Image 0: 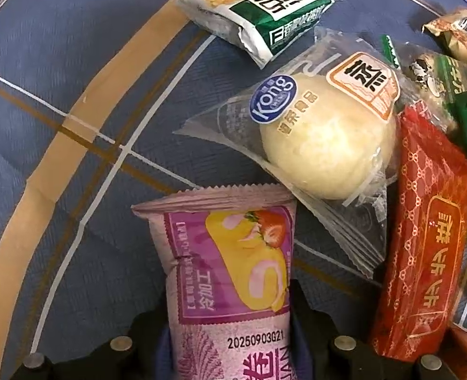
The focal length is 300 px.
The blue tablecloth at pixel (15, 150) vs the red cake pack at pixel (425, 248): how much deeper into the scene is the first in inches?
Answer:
The blue tablecloth at pixel (15, 150) is 1.5 inches farther back.
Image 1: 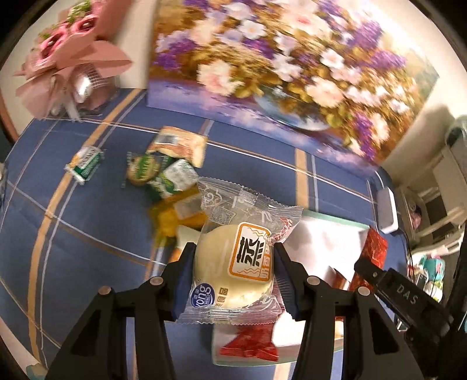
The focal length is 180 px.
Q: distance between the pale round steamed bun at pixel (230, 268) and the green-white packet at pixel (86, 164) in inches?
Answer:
My estimate is 11.5 inches.
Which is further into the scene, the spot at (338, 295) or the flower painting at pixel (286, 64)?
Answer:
the flower painting at pixel (286, 64)
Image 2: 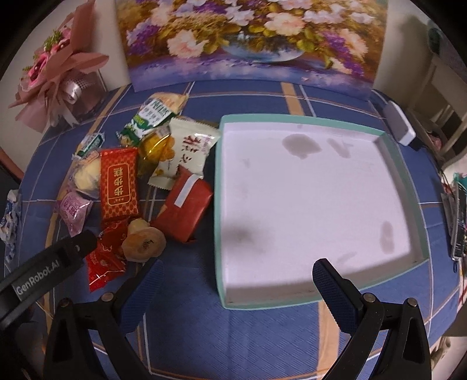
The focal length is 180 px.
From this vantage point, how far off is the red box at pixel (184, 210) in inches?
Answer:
Close to 6.8 inches.
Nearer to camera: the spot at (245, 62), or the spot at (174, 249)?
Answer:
Going with the spot at (174, 249).
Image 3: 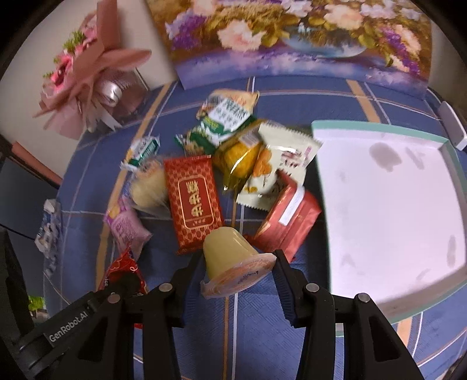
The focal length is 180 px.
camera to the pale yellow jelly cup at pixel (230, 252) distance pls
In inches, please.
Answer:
3.9 inches.
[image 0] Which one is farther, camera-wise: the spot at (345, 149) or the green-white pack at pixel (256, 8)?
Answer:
The more distant is the green-white pack at pixel (256, 8).
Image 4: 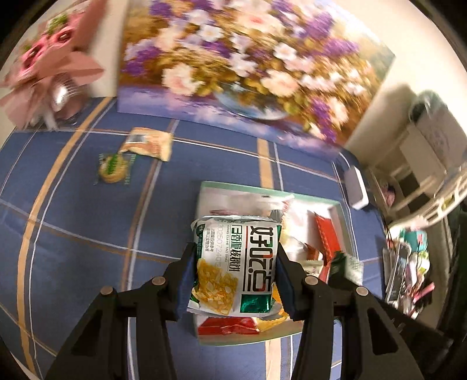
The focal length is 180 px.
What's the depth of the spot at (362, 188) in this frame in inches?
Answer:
Somewhere near 14.6 inches.
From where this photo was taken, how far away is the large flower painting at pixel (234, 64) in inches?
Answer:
Maybe 10.8 inches.
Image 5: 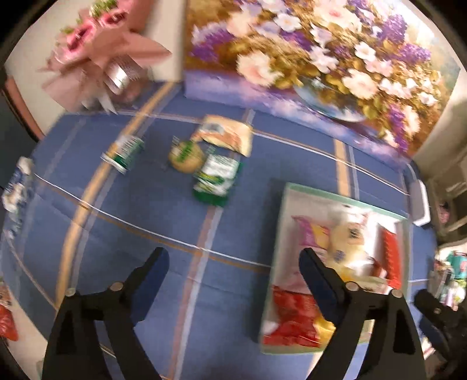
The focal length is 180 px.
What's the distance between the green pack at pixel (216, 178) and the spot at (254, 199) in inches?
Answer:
About 2.5 inches.
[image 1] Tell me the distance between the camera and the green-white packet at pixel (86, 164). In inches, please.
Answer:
Around 8.6 inches.
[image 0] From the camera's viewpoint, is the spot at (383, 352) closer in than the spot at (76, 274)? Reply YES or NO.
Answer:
YES
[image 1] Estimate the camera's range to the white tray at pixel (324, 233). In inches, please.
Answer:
Close to 11.2 inches.
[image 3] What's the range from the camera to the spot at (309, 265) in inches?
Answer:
It's 6.4 inches away.
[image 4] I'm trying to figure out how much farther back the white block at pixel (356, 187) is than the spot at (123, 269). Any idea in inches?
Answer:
Looks like 7.4 inches.
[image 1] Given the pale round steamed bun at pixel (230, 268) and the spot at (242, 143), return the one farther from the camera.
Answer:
The spot at (242, 143) is the farther one.
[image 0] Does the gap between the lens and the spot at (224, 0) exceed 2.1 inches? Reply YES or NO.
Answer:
YES
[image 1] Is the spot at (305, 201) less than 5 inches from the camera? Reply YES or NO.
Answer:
NO
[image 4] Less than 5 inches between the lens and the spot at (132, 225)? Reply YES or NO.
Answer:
NO
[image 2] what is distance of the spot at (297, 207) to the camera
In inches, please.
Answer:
It's roughly 7.8 inches from the lens.
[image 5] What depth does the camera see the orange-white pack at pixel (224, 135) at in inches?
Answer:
Somewhere near 10.7 inches.
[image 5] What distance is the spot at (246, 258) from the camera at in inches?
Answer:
Somewhere near 8.9 inches.
